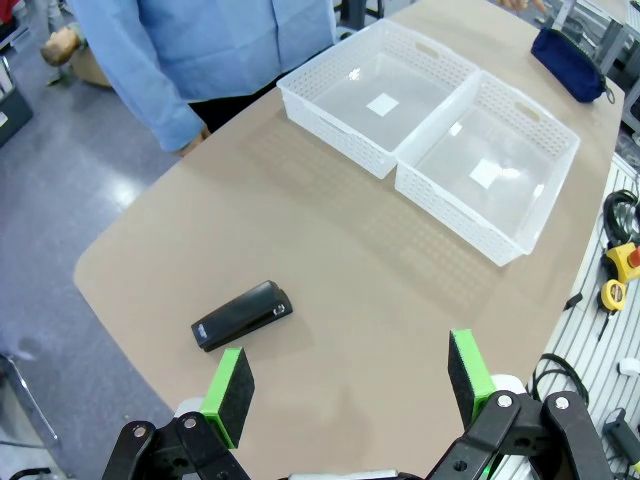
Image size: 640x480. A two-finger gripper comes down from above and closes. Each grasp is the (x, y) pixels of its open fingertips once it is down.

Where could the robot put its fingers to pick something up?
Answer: [[240, 282], [242, 354]]

